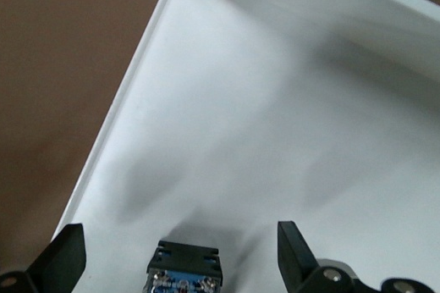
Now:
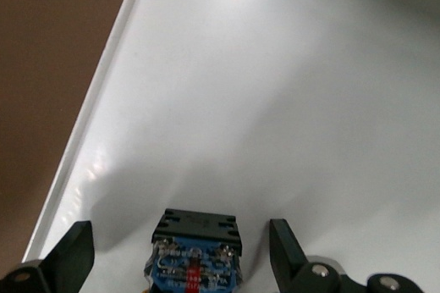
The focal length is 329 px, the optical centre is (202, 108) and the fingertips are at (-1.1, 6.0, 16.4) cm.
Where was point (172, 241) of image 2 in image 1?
[164, 274]
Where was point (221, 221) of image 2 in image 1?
[206, 254]
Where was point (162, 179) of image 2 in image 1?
[155, 216]
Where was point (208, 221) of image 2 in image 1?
[195, 255]
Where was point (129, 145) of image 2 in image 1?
[128, 185]
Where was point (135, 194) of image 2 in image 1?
[132, 227]
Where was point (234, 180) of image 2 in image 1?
[218, 220]
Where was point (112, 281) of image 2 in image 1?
out of view
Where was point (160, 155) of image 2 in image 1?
[154, 195]
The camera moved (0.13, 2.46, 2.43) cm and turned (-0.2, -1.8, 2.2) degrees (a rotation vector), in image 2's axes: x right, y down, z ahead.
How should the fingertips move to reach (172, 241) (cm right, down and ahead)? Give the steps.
Match in image 1: (164, 274)
Lens distortion: small
With the camera's turn undone = (164, 274) rotated by (0.2, 1.8, -2.2) degrees = (181, 273)
Parallax in y = 273 - 241 = 32 px
Pixels from centre = 273 - 108 = 165 px
Depth = (focal length * move down - pixels from centre * move ahead) / parallax = (329 * 2.46 - 165 * 2.43) / 32 = (809.34 - 400.95) / 32 = 408.39 / 32 = 12.8 cm
Right of the camera = (x - centre x) * depth / focal length = (172 - 202) * 12.8 / 329 = -1.2 cm
Down from the camera = (y - centre y) * depth / focal length = (241 - 108) * 12.8 / 329 = 5.2 cm
From the fingertips = (right, down, depth) - fingertips = (-1.2, 5.2, 12.8) - (-1.1, 6.0, 16.4) = (-0.1, -0.8, -3.6) cm
Is that point where the fingertips would close? maybe
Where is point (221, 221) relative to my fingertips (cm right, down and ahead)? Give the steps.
Match in image 1: (206, 254)
Lens distortion: small
With the camera's turn undone = (206, 254) rotated by (0.2, 1.8, -2.2) degrees = (222, 252)
Parallax in y = 252 - 221 = 31 px
Pixels from centre = 252 - 108 = 144 px
Depth = (focal length * move down - pixels from centre * move ahead) / parallax = (329 * 2.46 - 144 * 2.43) / 31 = (809.34 - 349.92) / 31 = 459.42 / 31 = 14.8 cm
Right of the camera = (x - centre x) * depth / focal length = (221 - 202) * 14.8 / 329 = 0.9 cm
Down from the camera = (y - centre y) * depth / focal length = (221 - 108) * 14.8 / 329 = 5.1 cm
From the fingertips = (right, down, depth) - fingertips = (0.9, 5.1, 14.8) - (-1.1, 6.0, 16.4) = (2.0, -0.9, -1.6) cm
Is that point where the fingertips would close? maybe
